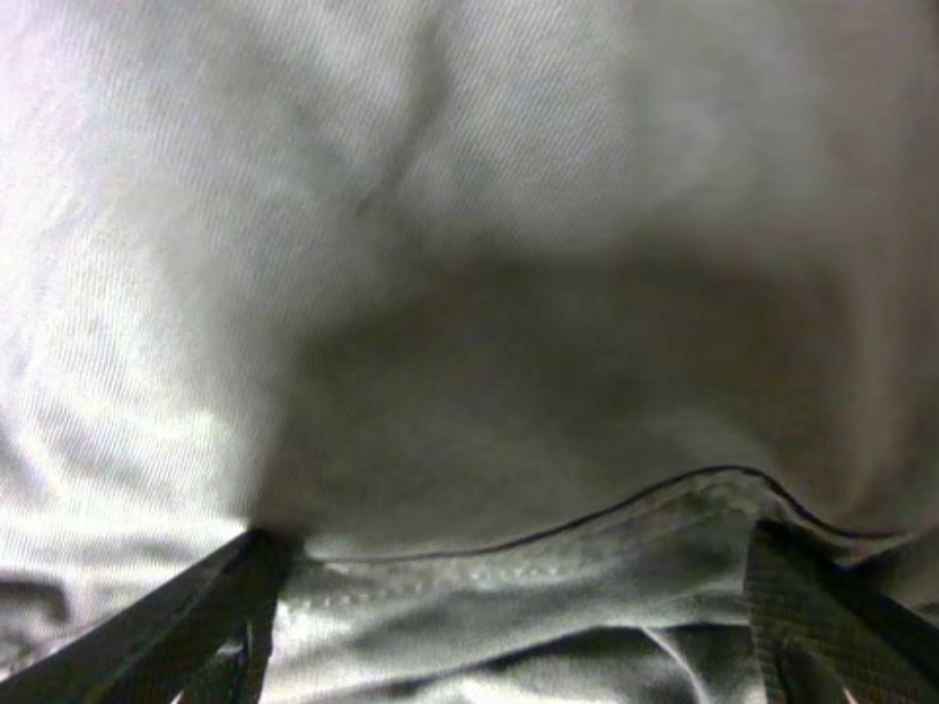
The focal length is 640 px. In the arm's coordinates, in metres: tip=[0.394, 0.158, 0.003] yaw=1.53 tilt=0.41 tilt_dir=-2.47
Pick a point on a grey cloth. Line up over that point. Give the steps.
Grey cloth: at (370, 274)
Where the gripper would land: (514, 566)
Offset right in the picture ~ -0.021 m
Offset up in the picture ~ 0.046 m
Picture right, in the arm's axes = (cos(yaw), sin(yaw)) = (cos(1.53), sin(1.53)) = (0.041, 0.999)
Picture up, in the arm's axes = (-sin(yaw), cos(yaw)) = (-0.999, 0.041)
Move = offset right * picture right + offset up * picture up = -0.021 * (0.041, 0.999) + 0.046 * (-0.999, 0.041) = (-0.047, -0.019) m
Target = tip + move = (0.394, 0.158) + (-0.047, -0.019) = (0.347, 0.139) m
Distance to move = sqrt((-0.047)**2 + (-0.019)**2) = 0.051 m
Lined up before the move (within 0.02 m)? 0.051 >= 0.02, so no
